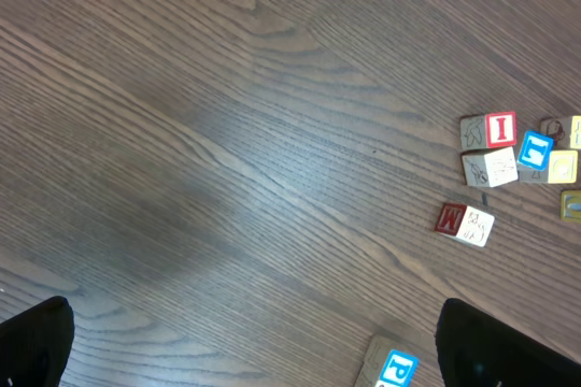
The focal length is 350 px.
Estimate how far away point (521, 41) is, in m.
0.34
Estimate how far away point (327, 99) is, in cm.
31.2
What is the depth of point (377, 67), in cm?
31.7
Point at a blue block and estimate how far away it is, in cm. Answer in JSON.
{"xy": [536, 146], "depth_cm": 31.1}
